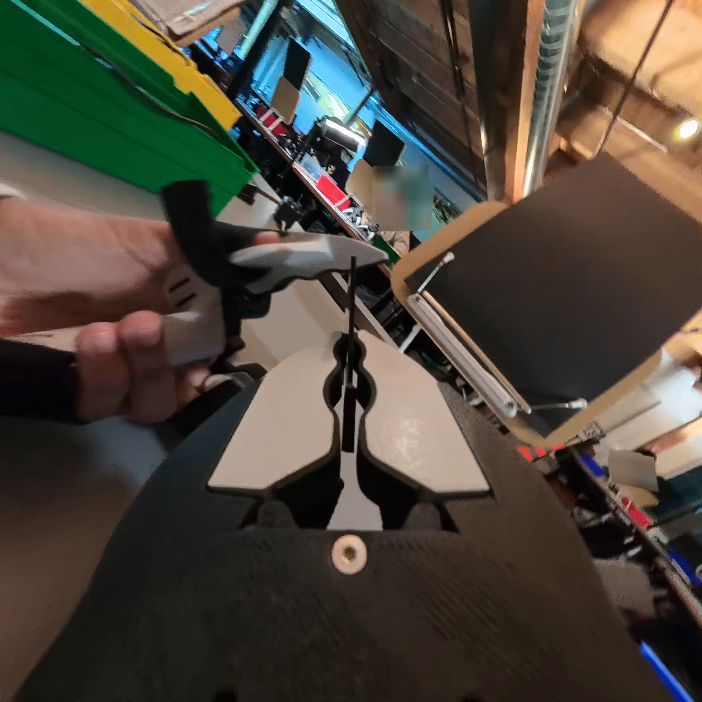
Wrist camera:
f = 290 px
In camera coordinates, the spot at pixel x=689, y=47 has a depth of 2.213 m.
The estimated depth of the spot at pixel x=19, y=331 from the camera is 0.120 m.
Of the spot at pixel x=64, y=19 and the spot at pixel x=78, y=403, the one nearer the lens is the spot at pixel x=78, y=403.
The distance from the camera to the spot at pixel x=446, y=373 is 3.788 m.
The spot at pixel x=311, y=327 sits 0.454 m from the camera.
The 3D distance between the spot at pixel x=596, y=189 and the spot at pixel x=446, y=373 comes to 3.448 m.
